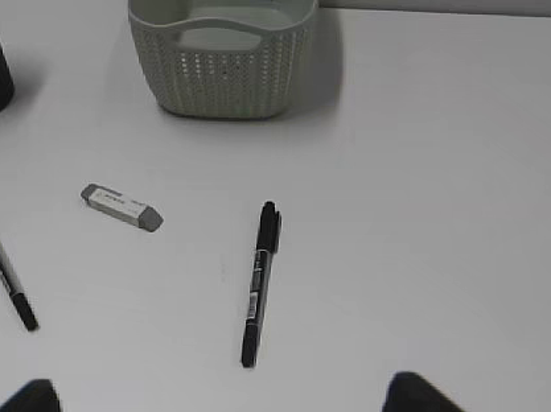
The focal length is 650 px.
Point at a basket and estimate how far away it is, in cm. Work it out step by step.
Pixel: (221, 52)
Opposite edges: (139, 60), (305, 60)
Apparent size = 305 − 139 = 166 px
Real size ≈ 13.0 cm
Distance = focal length × real size ÷ apparent size = 650 × 13.0 ÷ 166 = 50.9 cm
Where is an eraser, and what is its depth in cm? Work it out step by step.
Pixel: (123, 206)
Opposite edges: (82, 190), (161, 224)
Apparent size = √((161 − 82)² + (224 − 190)²) = 86 px
Real size ≈ 6.6 cm
Distance = focal length × real size ÷ apparent size = 650 × 6.6 ÷ 86 = 49.9 cm
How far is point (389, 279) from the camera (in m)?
0.440
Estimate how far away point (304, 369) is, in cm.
39.9
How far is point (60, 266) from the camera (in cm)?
45.4
